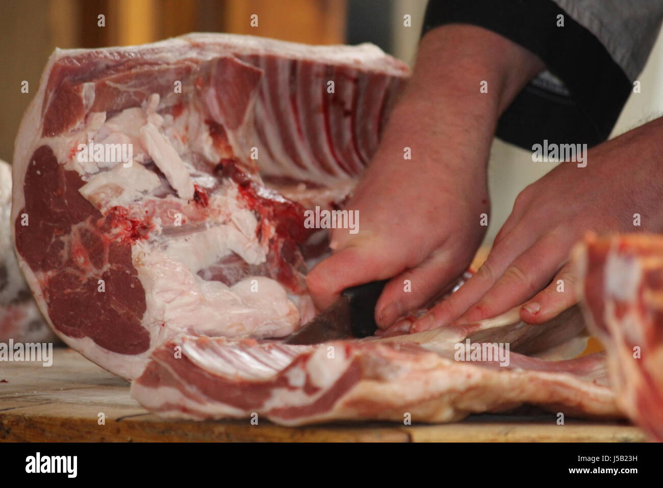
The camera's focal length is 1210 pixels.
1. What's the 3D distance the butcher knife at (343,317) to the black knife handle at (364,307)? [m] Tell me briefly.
About 0.023 meters.
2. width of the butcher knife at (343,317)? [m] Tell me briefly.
That'd be about 0.030 meters.
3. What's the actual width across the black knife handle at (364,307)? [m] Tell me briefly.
Something like 0.028 meters.
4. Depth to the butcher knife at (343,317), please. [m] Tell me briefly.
Roughly 0.909 meters.
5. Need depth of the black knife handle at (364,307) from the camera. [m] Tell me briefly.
0.924 meters.
